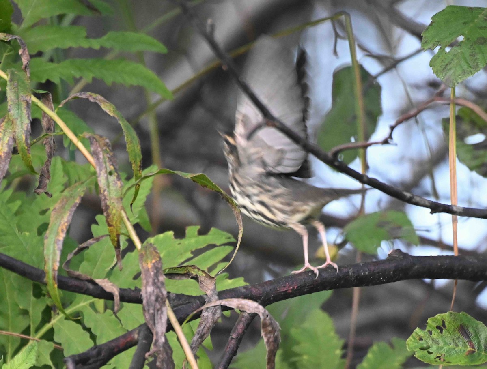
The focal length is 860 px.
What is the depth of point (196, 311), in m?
0.369
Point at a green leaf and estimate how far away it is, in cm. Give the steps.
Pixel: (80, 39)
Opposite edges: (18, 35), (164, 46)
Size in the image = sqrt((164 - 18)^2 + (46 - 35)^2) = 146 px
True size ≈ 8.9 cm
Depth = focal length * true size / size in the image = 860 * 8.9 / 146 = 52.4 cm
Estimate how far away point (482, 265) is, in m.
0.463
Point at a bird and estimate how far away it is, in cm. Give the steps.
Pixel: (274, 150)
Opposite edges: (260, 37), (295, 272)
Size in the image = sqrt((295 - 260)^2 + (272 - 37)^2) = 238 px
True size ≈ 15.2 cm
Depth = focal length * true size / size in the image = 860 * 15.2 / 238 = 54.9 cm
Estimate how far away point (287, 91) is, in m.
0.515
